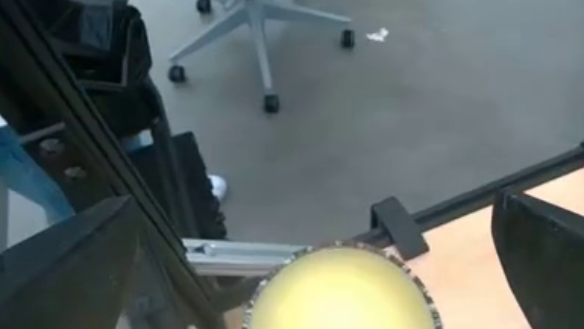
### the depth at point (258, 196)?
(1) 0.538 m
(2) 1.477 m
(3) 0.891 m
(2)

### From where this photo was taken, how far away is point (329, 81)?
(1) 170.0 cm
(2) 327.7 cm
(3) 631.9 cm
(1)

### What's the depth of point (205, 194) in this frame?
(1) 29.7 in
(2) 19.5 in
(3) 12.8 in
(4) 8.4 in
(2)

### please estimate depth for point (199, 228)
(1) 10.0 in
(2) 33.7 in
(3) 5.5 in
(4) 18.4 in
(4)

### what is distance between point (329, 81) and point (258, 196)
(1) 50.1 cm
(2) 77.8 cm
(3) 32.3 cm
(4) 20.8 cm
(1)

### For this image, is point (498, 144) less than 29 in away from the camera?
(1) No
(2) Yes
(1)

